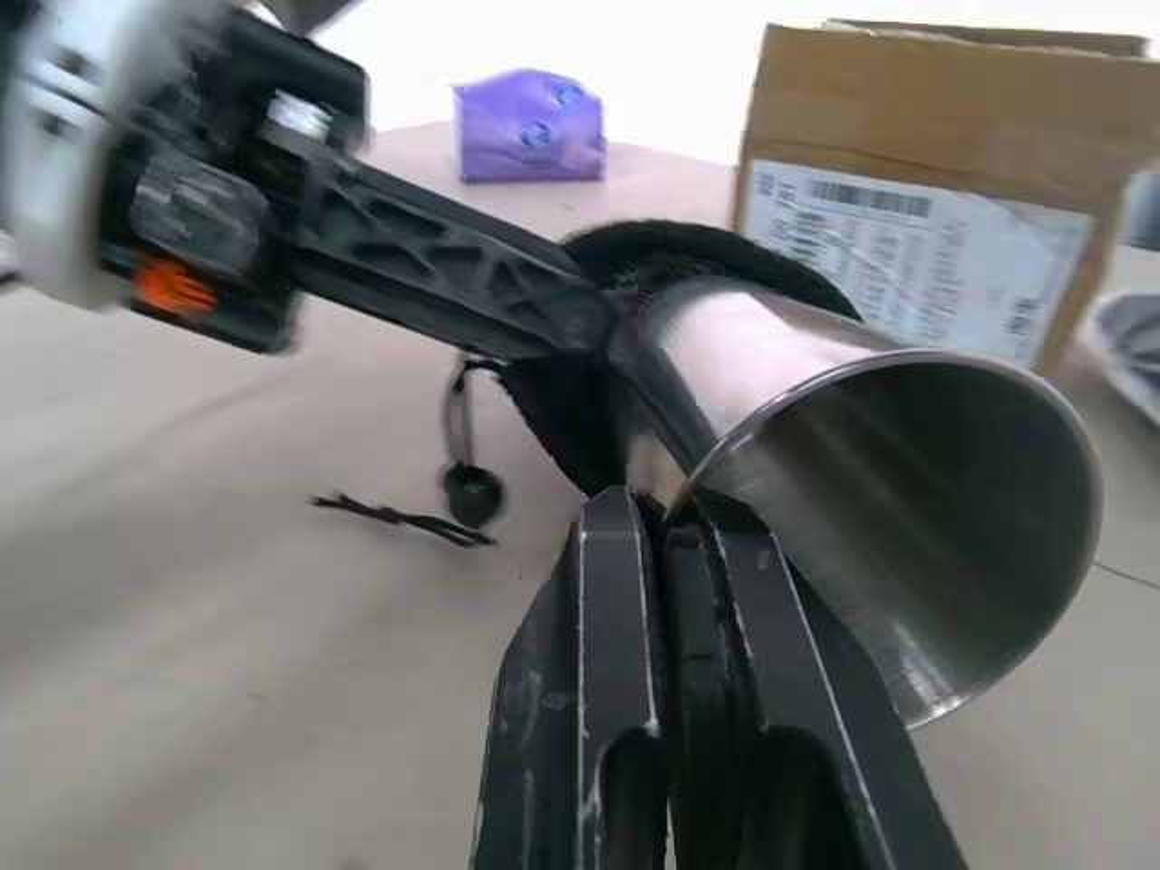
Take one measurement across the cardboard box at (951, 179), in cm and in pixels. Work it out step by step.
Actual span ≈ 13.2 cm
Edge pixels: (744, 138), (1121, 213)
Apparent span = sqrt((1121 - 744)^2 + (213 - 138)^2) = 384 px
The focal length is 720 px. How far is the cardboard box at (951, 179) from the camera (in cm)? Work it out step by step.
Depth = focal length * actual span / apparent span = 720 * 13.2 / 384 = 24.8 cm
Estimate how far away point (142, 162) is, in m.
0.119
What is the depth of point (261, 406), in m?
0.269
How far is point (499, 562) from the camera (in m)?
0.208
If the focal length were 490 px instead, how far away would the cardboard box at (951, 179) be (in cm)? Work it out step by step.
Depth = focal length * actual span / apparent span = 490 * 13.2 / 384 = 16.8 cm
